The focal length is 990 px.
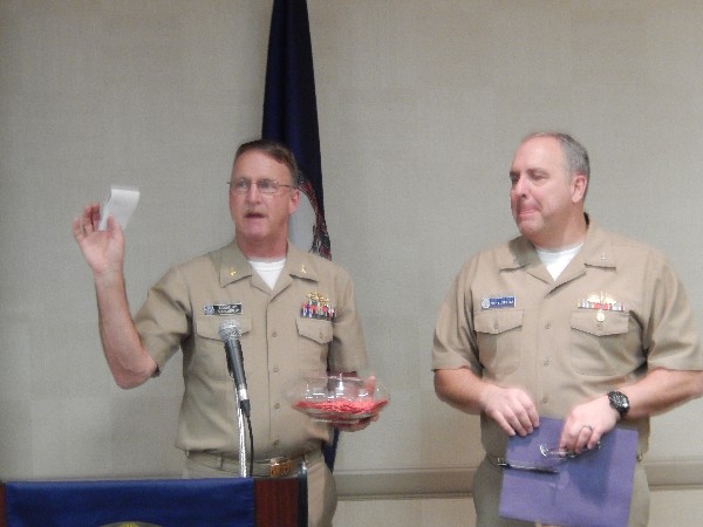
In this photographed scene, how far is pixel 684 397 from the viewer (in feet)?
8.84

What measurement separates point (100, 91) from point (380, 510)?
6.72ft

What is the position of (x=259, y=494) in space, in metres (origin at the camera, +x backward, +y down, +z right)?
(-2.05, 0.48, -0.19)

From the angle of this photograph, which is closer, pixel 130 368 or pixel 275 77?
pixel 130 368

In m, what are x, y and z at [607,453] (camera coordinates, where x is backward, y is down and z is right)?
(-2.49, 0.48, 0.64)

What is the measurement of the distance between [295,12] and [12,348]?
1750mm

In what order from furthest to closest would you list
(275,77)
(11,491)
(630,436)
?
(275,77) → (630,436) → (11,491)

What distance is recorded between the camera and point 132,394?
13.1 ft

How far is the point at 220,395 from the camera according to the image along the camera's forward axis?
2873 mm

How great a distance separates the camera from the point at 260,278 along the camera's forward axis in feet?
9.82

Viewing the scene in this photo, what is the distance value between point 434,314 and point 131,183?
1.34m

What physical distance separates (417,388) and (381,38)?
145 centimetres

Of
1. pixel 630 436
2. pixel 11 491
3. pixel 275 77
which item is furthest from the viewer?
pixel 275 77

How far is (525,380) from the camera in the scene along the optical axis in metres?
2.74

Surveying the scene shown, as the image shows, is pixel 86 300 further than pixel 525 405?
Yes

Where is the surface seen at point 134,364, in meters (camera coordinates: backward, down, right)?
(-2.75, 0.28, -0.60)

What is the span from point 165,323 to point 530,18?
84.4 inches

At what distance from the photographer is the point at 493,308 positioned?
282cm

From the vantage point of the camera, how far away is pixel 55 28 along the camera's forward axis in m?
4.01

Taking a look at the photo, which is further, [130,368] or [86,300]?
[86,300]

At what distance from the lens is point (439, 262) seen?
4.06m

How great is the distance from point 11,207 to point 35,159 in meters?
0.22

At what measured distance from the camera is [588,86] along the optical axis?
4098mm
